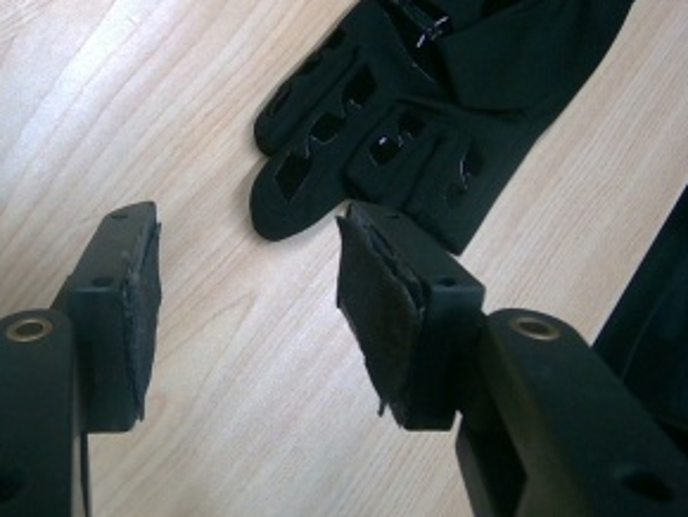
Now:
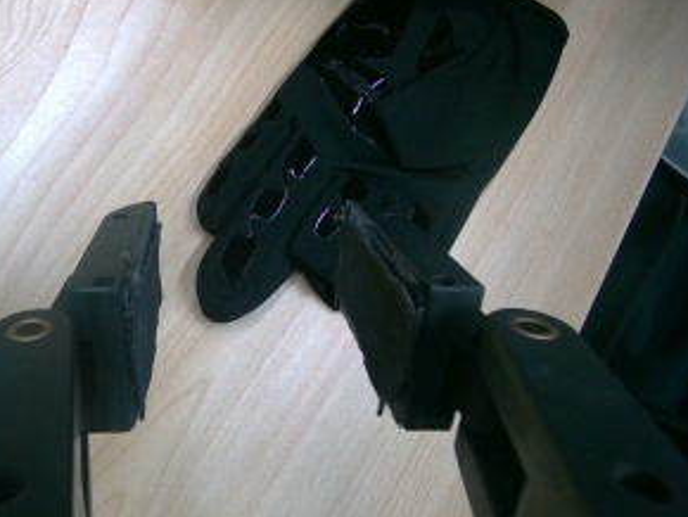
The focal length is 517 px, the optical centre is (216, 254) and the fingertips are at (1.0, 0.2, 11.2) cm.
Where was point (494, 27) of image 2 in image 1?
out of view
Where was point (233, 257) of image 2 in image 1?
[289, 174]
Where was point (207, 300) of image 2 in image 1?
[260, 214]
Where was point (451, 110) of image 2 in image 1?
[514, 54]
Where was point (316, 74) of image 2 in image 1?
[381, 8]
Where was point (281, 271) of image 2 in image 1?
[333, 195]
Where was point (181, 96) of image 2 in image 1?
[244, 21]
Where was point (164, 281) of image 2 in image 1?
[218, 196]
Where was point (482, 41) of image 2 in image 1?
out of view
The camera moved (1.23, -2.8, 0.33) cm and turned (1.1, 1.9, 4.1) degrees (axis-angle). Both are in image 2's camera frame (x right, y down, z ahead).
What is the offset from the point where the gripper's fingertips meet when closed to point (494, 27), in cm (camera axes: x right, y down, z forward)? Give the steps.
In image 1: out of view, so can't triangulate
Depth ≈ 23.5 cm
Right of the camera ≈ 12.8 cm
Down from the camera ≈ -10.4 cm
Offset = (right, down, depth) - fingertips = (12.8, -10.4, 23.5) - (1.0, 0.2, 11.2) = (11.8, -10.6, 12.3) cm
Between the fingers? no
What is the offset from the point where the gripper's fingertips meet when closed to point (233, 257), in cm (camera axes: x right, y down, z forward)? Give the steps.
In image 1: (289, 174)
Lens distortion: small
Without the rotation = (289, 174) rotated by (-1.1, -1.9, -4.1) degrees = (266, 180)
Shift in y = 180 - 257 = -77 px
Pixels from centre = 180 - 254 = -74 px
Depth = (focal length * move down - pixels from centre * move ahead) / shift = (517 * (-2.8) - (-74) * 0.33) / (-77) = (-1447.6 - (-24.42)) / (-77) = -1423.18 / (-77) = 18.5 cm
Right of the camera = (x - centre x) * depth / focal length = (233 - 216) * 18.5 / 517 = 0.6 cm
Down from the camera = (y - centre y) * depth / focal length = (257 - 254) * 18.5 / 517 = 0.1 cm
Offset = (right, down, depth) - fingertips = (0.6, 0.1, 18.5) - (1.0, 0.2, 11.2) = (-0.4, -0.1, 7.3) cm
Between the fingers? no
